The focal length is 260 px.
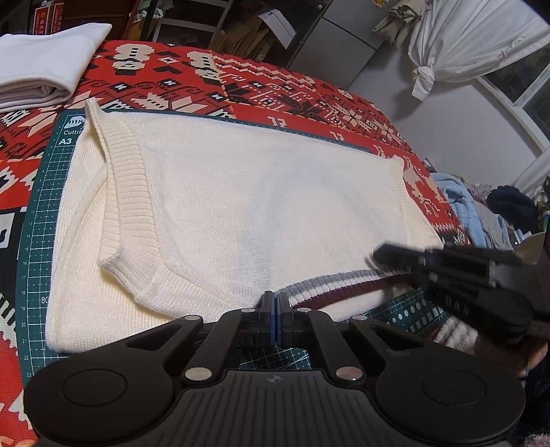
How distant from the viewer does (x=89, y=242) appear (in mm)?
127

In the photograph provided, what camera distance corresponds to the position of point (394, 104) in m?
1.37

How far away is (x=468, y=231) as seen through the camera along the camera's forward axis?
0.47m

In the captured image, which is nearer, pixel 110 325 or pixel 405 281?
pixel 110 325

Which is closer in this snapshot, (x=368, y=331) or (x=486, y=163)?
(x=368, y=331)

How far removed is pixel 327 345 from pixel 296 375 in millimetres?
19

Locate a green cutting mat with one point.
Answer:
(45, 220)

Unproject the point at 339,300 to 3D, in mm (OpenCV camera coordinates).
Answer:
(51, 48, 195)

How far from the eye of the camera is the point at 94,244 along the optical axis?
0.13 metres

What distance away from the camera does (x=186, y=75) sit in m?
0.30

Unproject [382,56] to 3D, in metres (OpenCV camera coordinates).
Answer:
(0.761, -1.303, 1.350)

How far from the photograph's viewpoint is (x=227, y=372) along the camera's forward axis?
2.40 inches

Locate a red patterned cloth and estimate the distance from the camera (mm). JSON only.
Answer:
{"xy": [275, 89], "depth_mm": 386}

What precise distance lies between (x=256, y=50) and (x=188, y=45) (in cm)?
52.3

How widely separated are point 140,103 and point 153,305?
23.0cm

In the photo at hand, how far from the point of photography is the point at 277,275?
0.18 metres

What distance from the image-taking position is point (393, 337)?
3.11 inches

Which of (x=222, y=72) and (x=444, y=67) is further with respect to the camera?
(x=444, y=67)

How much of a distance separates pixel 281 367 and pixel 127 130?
0.22m
